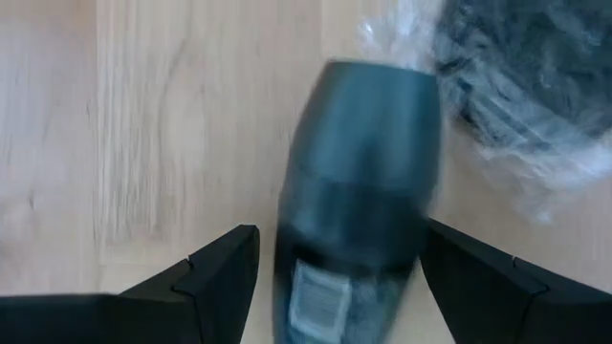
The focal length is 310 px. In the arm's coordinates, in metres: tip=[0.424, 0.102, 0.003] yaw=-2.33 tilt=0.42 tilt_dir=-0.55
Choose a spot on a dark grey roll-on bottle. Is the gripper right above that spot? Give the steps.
Dark grey roll-on bottle: pixel (361, 177)
Where the gripper would land: (337, 229)
Gap right in the image ≈ 0.006 m
Gap up in the image ≈ 0.017 m
Image right, in the arm's axes = (cos(yaw), sin(yaw)) = (cos(-2.33), sin(-2.33)) = (-0.688, -0.725)
Image up, in the arm's axes = (-sin(yaw), cos(yaw)) = (0.725, -0.688)
Move = gap right × image right + gap up × image up = 0.006 × (-0.688, -0.725) + 0.017 × (0.725, -0.688) = (0.008, -0.016) m
New position = tip + move = (0.424, 0.102) + (0.008, -0.016) = (0.432, 0.086) m
Length of the move = √(0.008² + (-0.016)²) = 0.018 m
Lined up (within 0.02 m)? 0.018 < 0.02, so yes
